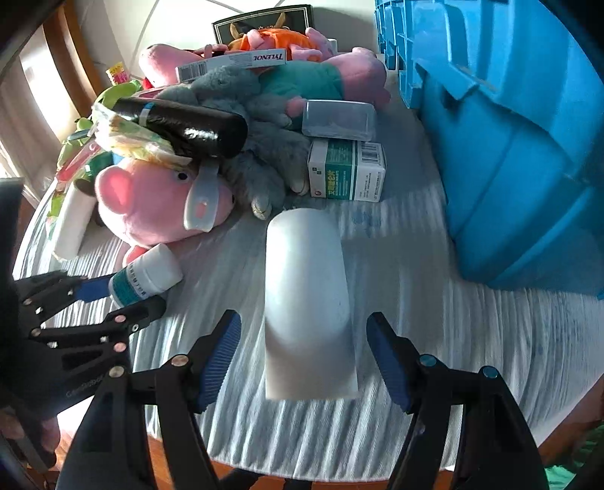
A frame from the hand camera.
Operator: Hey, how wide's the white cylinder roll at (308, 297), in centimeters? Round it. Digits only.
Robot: 4
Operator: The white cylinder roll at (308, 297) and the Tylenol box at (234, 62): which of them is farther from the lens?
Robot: Tylenol box
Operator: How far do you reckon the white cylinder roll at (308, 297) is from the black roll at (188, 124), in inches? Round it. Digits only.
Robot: 5
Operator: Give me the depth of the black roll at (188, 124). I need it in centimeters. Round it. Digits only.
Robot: 11
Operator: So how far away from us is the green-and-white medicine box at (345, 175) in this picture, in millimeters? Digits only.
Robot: 154
